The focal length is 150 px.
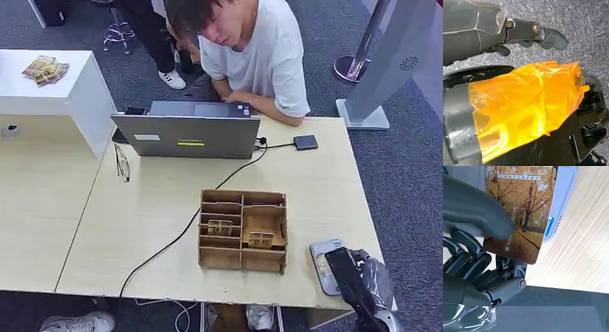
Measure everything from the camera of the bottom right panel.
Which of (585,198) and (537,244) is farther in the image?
(585,198)

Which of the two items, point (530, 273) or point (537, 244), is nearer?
point (537, 244)

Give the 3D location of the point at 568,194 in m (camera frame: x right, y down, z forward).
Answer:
(0.054, -0.070, 0.196)

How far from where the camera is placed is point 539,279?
0.929 feet

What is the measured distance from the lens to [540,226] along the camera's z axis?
11.9 cm

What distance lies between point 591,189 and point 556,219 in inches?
2.26

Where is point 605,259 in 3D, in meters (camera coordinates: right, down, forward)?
(0.150, 0.020, 0.297)

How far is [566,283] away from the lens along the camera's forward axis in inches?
12.26

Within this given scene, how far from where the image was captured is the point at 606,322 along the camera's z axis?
1241 mm

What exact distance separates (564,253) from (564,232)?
43mm

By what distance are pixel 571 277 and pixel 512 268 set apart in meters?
0.203

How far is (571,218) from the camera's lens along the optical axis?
220 mm

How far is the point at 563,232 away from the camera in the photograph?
23.2cm

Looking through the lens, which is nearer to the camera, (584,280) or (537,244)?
(537,244)

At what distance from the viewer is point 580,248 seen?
261 mm

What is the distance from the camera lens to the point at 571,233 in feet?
0.776

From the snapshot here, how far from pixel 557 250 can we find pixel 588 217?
6.8cm

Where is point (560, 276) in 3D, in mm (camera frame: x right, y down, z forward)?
(66, 53, 293)

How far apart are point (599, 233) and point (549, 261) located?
9.1 centimetres

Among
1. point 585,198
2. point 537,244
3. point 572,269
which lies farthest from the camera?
point 572,269

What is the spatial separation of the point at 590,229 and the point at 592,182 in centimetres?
7.4

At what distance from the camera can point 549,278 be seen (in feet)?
0.950

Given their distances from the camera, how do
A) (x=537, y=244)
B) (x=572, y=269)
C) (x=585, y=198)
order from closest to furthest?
(x=537, y=244)
(x=585, y=198)
(x=572, y=269)
